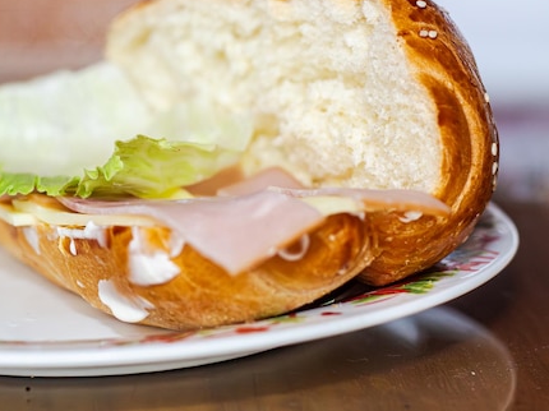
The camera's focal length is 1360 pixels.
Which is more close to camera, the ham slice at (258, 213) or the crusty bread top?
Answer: the ham slice
